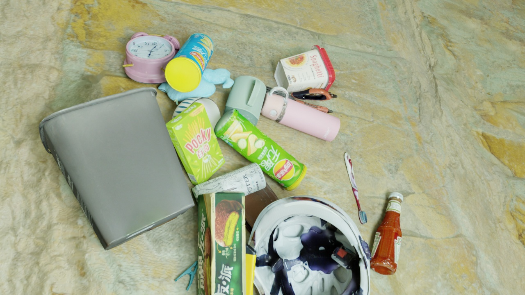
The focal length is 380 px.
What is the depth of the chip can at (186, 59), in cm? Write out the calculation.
Edge pixels: (211, 39), (171, 87)
Real span across the line of sight: about 13.6 cm
Span in the image = sqrt((211 - 171)^2 + (87 - 39)^2) = 62 px
Depth = focal length * real span / span in the image = 380 * 13.6 / 62 = 83.4 cm
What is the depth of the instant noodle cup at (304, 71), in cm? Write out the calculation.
Edge pixels: (273, 75), (335, 75)
Real span across the line of sight: about 15.9 cm
Span in the image = 335 - 273 = 62 px
Depth = focal length * real span / span in the image = 380 * 15.9 / 62 = 97.5 cm
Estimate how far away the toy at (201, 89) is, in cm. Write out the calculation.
Edge pixels: (167, 96), (230, 75)
Real span across the line of sight: about 15.0 cm
Span in the image = sqrt((230 - 167)^2 + (96 - 75)^2) = 66 px
Depth = focal length * real span / span in the image = 380 * 15.0 / 66 = 86.4 cm
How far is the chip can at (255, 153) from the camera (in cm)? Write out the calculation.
Edge pixels: (220, 118), (301, 180)
Real span across the line of sight: about 22.3 cm
Span in the image = sqrt((301 - 220)^2 + (180 - 118)^2) = 102 px
Depth = focal length * real span / span in the image = 380 * 22.3 / 102 = 83.1 cm
